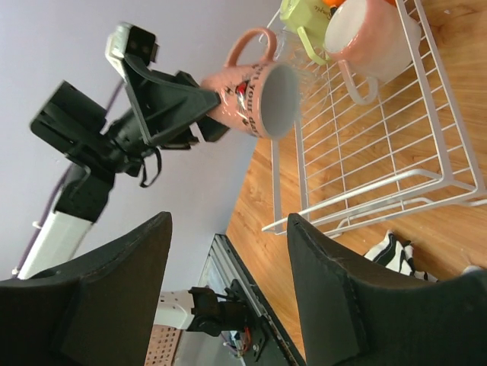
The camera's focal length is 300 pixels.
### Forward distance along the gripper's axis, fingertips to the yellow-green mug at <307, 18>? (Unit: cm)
41.8

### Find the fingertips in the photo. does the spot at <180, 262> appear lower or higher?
Lower.

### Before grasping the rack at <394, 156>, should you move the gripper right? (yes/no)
Yes.

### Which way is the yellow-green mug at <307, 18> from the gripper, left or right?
right

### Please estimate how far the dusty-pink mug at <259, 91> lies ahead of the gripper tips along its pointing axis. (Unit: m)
0.130

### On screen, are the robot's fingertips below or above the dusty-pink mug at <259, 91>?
Below.

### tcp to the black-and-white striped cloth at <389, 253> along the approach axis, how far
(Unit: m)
0.098

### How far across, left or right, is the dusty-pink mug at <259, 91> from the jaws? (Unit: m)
right by 0.021

